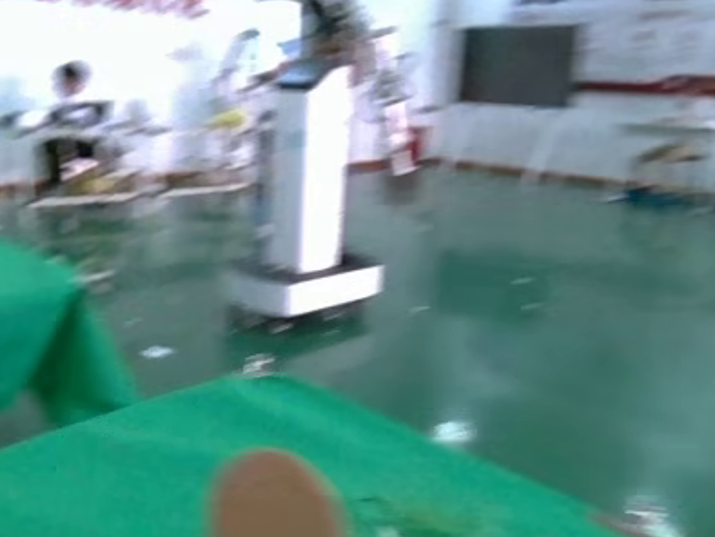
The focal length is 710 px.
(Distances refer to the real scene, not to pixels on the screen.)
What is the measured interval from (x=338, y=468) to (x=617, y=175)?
17.038ft

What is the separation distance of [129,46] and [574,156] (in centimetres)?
335.7

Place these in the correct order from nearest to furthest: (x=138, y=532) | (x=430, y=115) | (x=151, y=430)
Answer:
(x=138, y=532) < (x=151, y=430) < (x=430, y=115)

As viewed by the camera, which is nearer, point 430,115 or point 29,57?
point 29,57

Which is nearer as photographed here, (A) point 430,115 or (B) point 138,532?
(B) point 138,532

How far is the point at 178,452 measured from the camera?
2.355 ft

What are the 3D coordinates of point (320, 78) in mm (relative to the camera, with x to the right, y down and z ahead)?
(-138, -685, 2597)

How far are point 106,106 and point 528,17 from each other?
10.792 ft

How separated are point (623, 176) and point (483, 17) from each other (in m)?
1.726

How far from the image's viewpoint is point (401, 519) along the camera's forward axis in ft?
2.117

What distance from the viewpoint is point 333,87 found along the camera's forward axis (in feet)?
8.745

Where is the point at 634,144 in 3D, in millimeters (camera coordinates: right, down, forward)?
(2000, -900, 5391)

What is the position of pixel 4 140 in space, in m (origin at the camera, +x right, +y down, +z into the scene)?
(-2.262, -0.825, 4.395)

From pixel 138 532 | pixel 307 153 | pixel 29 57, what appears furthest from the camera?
pixel 29 57

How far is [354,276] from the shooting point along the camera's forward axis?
9.924 feet

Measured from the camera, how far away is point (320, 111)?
8.679 feet

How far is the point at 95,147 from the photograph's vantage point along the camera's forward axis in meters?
4.666

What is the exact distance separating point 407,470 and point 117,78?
4630 millimetres

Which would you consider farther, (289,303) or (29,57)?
(29,57)

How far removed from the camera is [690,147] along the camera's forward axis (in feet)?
17.066

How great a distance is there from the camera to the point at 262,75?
5390 millimetres

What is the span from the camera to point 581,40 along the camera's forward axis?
5.536m

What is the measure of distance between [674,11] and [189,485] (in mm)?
5513
